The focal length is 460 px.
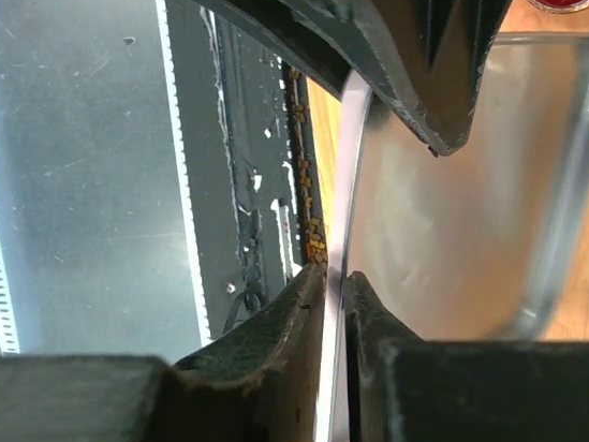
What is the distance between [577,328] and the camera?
290 millimetres

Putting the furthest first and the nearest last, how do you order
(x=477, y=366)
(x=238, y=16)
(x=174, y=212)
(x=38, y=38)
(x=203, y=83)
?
(x=38, y=38), (x=174, y=212), (x=203, y=83), (x=238, y=16), (x=477, y=366)

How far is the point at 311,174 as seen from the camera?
39.5 centimetres

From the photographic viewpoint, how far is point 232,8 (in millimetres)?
104

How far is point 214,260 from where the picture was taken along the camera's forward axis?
454mm

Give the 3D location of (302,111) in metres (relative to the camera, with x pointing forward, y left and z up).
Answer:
(0.389, -0.008, 0.092)

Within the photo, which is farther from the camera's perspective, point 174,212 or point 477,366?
point 174,212

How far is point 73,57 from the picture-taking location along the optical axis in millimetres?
520

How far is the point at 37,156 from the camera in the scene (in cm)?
57.9

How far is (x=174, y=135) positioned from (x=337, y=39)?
389mm

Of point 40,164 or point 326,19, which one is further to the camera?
point 40,164

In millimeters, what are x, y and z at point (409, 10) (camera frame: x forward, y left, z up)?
(90, -23, 43)

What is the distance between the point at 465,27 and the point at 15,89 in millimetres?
604

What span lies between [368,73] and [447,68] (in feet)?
0.082

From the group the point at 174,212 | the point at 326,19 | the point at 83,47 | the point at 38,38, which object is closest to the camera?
the point at 326,19

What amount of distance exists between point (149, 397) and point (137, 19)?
1.611 ft

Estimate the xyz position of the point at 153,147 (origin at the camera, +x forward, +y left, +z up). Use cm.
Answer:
(47.5, 13.7, 7.3)

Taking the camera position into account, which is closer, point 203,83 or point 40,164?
point 203,83

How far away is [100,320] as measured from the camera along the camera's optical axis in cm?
56.3

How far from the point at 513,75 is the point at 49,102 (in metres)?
0.521

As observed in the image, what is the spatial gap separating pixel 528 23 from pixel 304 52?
0.241 m

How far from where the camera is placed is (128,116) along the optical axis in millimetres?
488

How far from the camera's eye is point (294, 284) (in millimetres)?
127
